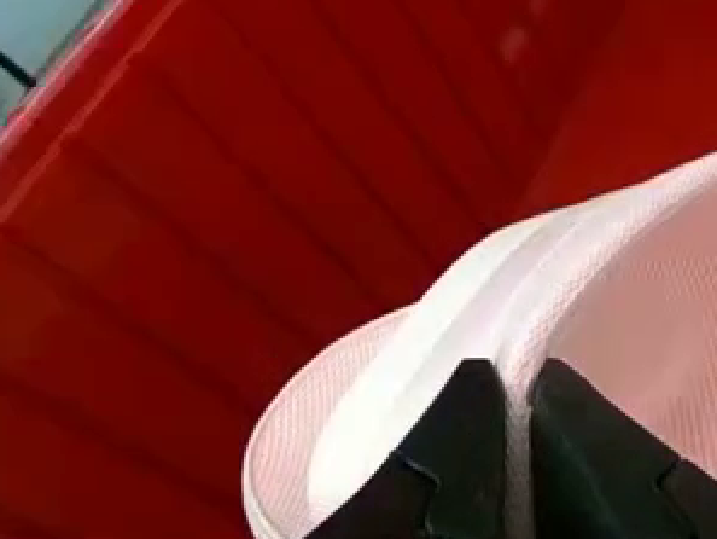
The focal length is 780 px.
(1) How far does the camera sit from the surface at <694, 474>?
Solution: About 67mm.
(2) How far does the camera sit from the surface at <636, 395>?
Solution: About 130mm.
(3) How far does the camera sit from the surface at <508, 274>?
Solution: About 127mm.
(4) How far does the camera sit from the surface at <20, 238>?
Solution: About 230mm.
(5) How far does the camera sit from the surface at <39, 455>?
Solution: About 243mm.
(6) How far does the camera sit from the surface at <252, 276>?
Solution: About 286mm.
